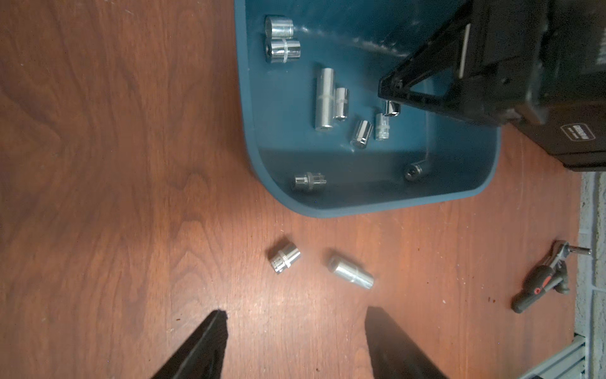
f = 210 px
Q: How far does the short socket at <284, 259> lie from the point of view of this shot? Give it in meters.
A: Approximately 0.178 meters.
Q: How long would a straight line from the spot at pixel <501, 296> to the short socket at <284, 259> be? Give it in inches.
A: Approximately 15.0 inches.
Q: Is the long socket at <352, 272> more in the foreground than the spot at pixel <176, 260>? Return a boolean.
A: False
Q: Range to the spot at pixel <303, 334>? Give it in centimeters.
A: Approximately 20.4 centimeters.
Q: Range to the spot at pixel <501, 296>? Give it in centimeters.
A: Approximately 33.5 centimeters.
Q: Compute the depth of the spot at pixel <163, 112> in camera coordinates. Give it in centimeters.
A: Approximately 15.4 centimeters.
